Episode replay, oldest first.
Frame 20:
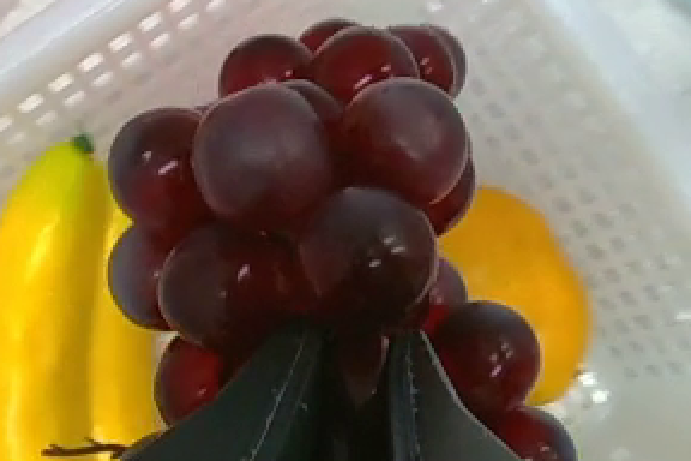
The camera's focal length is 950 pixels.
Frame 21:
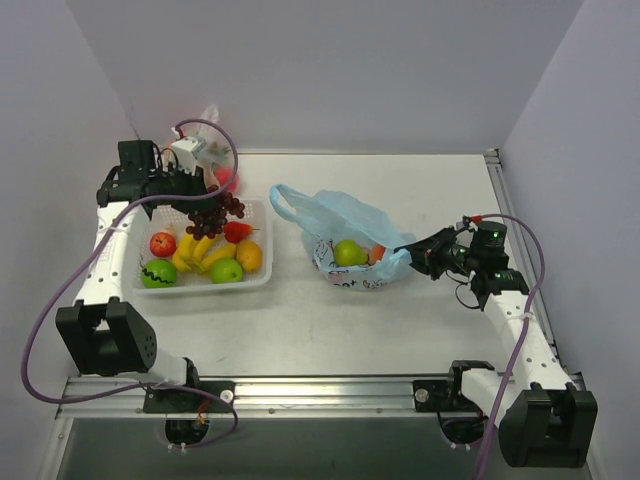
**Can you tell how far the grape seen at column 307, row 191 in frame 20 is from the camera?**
around 0.137m

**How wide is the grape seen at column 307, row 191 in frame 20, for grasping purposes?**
around 0.021m

